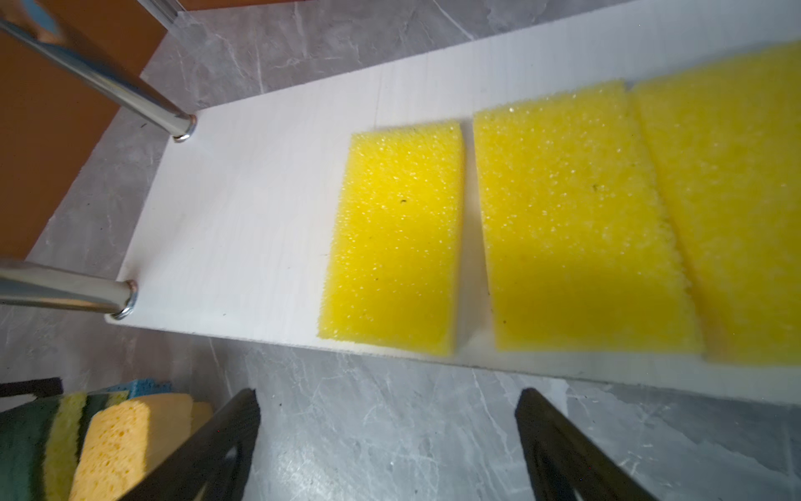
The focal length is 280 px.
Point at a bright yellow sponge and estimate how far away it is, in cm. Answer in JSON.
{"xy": [393, 266], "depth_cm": 14.1}
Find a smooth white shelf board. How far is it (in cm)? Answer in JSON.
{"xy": [226, 261], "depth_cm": 20.9}
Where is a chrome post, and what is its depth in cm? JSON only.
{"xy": [71, 293], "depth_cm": 19.9}
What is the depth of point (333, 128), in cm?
21.5
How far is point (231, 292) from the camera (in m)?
0.199
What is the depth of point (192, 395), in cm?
26.2
